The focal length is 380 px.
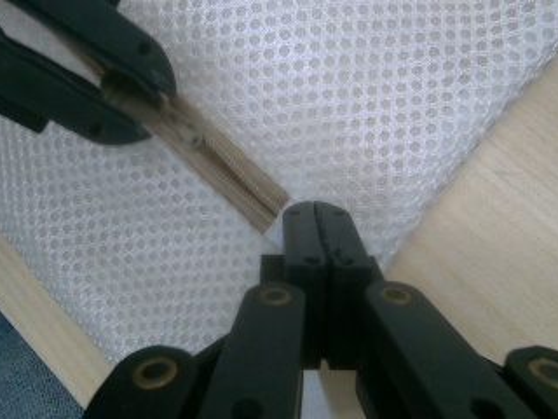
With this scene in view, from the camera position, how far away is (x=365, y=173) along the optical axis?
0.355 feet

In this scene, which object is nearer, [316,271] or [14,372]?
[316,271]

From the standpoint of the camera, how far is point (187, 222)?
0.12 meters

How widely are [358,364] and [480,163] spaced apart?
69 mm

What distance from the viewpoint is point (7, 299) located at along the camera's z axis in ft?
0.44

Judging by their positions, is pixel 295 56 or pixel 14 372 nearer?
pixel 295 56

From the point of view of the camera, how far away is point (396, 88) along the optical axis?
108 millimetres

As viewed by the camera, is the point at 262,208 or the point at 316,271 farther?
the point at 262,208

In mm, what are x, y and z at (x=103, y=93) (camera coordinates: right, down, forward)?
(-42, -28, 91)

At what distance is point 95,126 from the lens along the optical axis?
8.6cm

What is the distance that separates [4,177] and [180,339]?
0.265ft

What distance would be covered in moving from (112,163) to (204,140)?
31mm

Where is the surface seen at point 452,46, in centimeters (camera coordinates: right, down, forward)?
(4.9, -4.6, 10.6)

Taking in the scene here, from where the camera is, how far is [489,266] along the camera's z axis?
107 millimetres

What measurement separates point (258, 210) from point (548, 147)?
8.2 cm

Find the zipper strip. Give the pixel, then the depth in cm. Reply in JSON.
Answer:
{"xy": [227, 175], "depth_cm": 11.3}

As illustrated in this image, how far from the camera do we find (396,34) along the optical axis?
0.11m

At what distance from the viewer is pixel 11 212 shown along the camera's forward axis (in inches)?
4.96
